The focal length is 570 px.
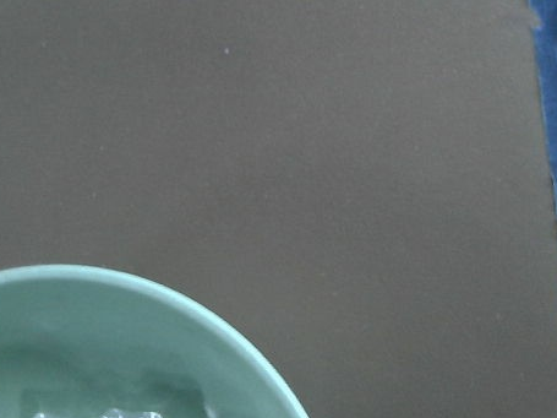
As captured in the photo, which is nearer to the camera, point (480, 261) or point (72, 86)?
point (480, 261)

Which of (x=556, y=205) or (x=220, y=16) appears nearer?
(x=556, y=205)

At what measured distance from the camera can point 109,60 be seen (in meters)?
0.19

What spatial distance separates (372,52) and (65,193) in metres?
0.11

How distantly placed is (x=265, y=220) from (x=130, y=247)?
0.04 meters

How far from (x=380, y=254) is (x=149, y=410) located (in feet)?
0.27

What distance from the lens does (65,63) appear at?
19.2 centimetres

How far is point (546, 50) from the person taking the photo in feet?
0.57

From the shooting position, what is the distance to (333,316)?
6.74 inches

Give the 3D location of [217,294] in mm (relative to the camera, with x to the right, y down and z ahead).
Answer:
(-19, 27, 177)

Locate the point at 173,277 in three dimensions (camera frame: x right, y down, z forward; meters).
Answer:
(-0.033, 0.022, 0.179)

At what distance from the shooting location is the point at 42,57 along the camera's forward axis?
0.19 meters

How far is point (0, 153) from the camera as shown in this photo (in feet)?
0.63

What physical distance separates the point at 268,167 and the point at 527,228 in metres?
0.08

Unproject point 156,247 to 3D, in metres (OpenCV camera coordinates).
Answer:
(-0.039, 0.012, 0.181)

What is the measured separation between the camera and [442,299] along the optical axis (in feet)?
0.55

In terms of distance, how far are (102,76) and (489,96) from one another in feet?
0.41

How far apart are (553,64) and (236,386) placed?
136 millimetres

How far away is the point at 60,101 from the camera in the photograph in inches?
7.52

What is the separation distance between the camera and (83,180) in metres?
0.19

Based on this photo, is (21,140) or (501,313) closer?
(501,313)
